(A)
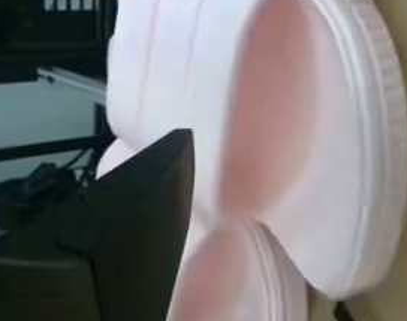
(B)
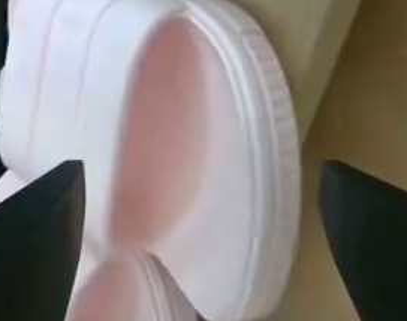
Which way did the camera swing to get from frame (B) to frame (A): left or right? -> left
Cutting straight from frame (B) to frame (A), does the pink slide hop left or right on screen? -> right
